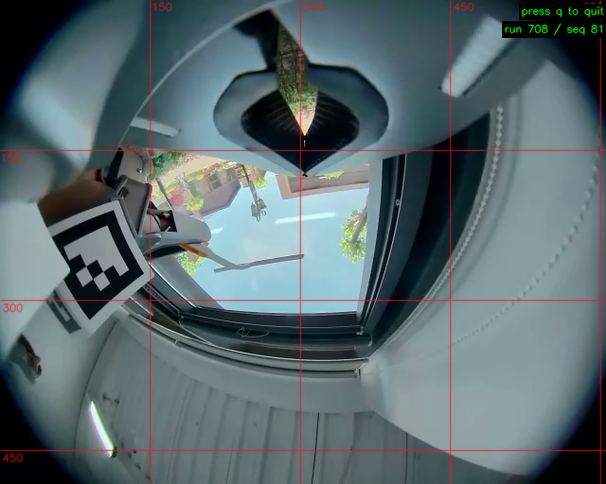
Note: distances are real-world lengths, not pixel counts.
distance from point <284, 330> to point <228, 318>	23.6 cm
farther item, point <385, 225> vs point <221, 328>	Point <221, 328>
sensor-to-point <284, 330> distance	41.5 cm
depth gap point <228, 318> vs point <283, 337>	6.5 cm
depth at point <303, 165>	9.4 cm
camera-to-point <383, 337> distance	31.2 cm
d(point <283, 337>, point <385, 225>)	44.0 cm
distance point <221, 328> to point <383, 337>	55.8 cm
